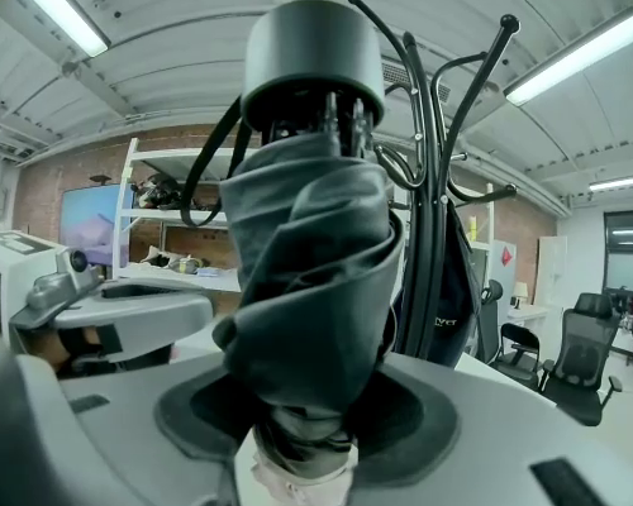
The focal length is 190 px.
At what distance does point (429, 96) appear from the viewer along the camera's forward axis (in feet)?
0.805

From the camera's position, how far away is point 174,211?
1032mm

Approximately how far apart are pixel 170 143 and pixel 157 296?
2460mm

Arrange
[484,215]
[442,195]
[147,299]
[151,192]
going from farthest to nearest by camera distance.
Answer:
[484,215] → [151,192] → [442,195] → [147,299]

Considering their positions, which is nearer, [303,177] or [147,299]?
[303,177]

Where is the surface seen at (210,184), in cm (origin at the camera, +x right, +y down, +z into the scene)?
(-103.4, -68.4, 168.1)

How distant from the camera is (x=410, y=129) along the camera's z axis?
1.625 m

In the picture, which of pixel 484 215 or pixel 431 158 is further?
pixel 484 215

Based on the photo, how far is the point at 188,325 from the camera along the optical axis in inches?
4.00

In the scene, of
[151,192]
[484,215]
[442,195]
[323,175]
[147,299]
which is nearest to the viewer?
[323,175]

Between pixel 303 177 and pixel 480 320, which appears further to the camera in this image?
pixel 480 320

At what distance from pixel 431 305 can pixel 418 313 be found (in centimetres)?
2.3

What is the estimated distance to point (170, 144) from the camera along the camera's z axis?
1619 mm

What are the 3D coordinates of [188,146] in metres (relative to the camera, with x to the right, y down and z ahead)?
(-1.359, -1.151, 1.658)

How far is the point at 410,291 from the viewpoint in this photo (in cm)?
26.9

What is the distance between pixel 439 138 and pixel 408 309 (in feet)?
0.889

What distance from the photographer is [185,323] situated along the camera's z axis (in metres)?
0.100

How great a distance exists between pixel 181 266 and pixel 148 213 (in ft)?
1.410

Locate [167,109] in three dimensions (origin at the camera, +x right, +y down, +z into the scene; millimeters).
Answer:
(-1734, -1711, 1589)

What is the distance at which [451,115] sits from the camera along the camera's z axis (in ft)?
5.217

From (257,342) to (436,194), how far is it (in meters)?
0.283

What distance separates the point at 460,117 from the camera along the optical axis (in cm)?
18.4

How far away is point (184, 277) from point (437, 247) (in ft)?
4.537
